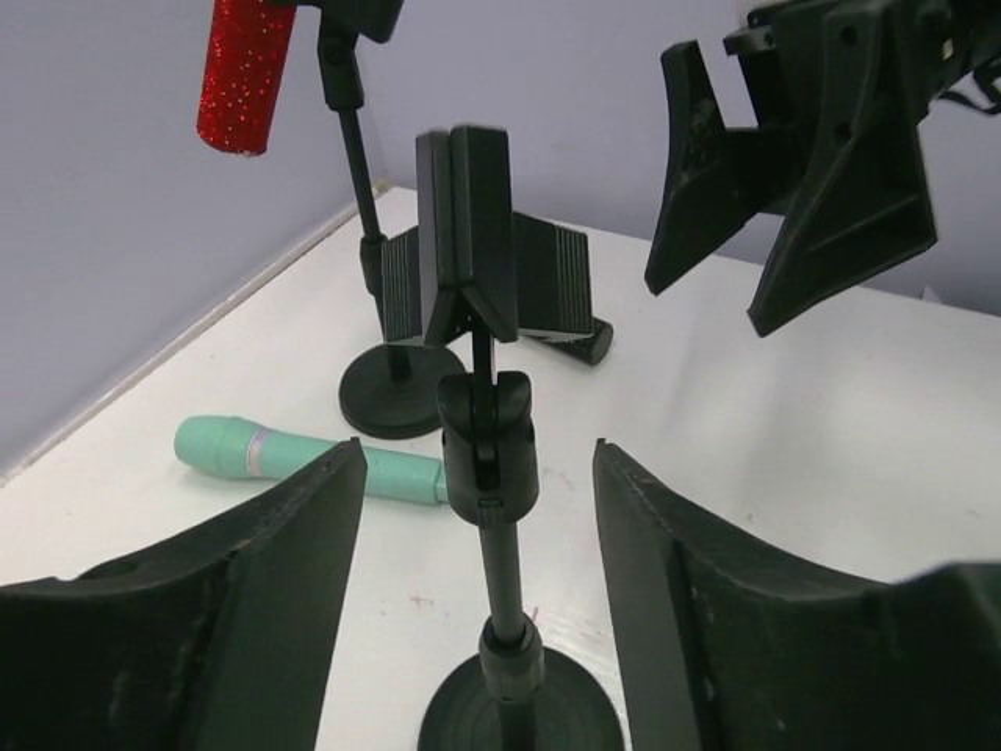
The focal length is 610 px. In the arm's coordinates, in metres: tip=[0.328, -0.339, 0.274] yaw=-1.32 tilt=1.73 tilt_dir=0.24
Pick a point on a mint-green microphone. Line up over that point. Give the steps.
Mint-green microphone: pixel (224, 446)
Spot straight below the gripper: (478, 460)
Gap right in the image ≈ -0.210 m
Gap up in the image ≈ 0.204 m
Image right, in the arm's axes = (cos(yaw), sin(yaw)) = (cos(-1.32), sin(-1.32)) = (0.248, -0.969)
Image up, in the arm's axes = (-sin(yaw), cos(yaw)) = (0.969, 0.248)
Move = gap right × image right + gap up × image up = -0.210 × (0.248, -0.969) + 0.204 × (0.969, 0.248) = (0.146, 0.254) m
Goal = tip + move = (0.328, -0.339) + (0.146, 0.254) = (0.474, -0.085) m
Distance to move = √(0.146² + 0.254²) = 0.293 m
Lined up before the move (within 0.02 m)? 0.293 ≥ 0.02, so no
